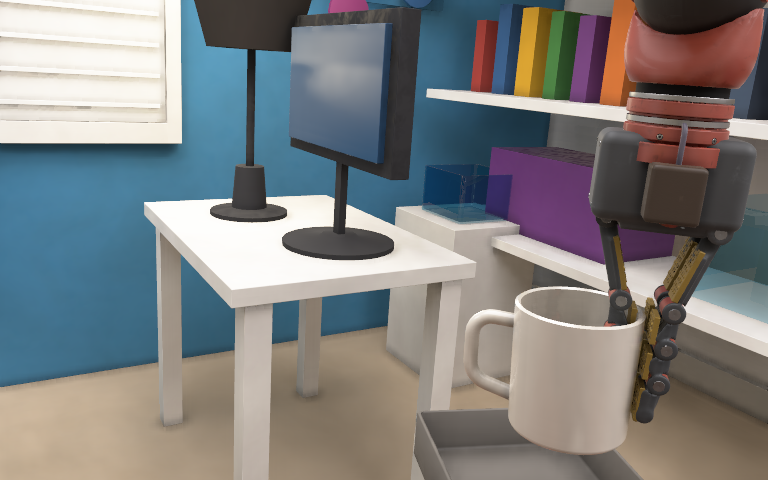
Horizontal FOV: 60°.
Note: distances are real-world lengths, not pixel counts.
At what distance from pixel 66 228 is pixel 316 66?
1.208 metres

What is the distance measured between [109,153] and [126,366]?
805 mm

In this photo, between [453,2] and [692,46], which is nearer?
[692,46]

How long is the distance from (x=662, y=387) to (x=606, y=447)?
0.185 feet

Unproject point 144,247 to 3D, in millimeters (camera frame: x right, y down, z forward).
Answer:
(-875, 27, 2419)

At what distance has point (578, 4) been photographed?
3.053 meters

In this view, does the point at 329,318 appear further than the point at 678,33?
Yes

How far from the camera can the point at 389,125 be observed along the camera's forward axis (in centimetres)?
135.6

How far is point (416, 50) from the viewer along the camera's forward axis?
1.322 metres

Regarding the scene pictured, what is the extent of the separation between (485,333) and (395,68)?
143.6 cm

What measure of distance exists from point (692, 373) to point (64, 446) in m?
2.288

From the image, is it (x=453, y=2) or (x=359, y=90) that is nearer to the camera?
(x=359, y=90)

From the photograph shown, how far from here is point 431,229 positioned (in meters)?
2.448

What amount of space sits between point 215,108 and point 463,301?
1.150 metres

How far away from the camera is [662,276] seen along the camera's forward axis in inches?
81.00

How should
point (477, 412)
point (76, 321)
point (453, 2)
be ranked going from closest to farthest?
point (477, 412)
point (76, 321)
point (453, 2)

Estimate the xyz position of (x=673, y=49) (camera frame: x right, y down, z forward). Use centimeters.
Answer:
(17.5, -11.5, 40.1)

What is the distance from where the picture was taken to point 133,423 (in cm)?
212.5

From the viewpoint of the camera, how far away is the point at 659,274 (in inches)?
81.78

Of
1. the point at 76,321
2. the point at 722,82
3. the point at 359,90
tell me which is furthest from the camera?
the point at 76,321

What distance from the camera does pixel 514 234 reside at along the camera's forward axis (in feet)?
8.104

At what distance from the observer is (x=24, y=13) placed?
201.9cm

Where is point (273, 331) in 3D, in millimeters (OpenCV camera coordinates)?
(-463, 384, 2776)
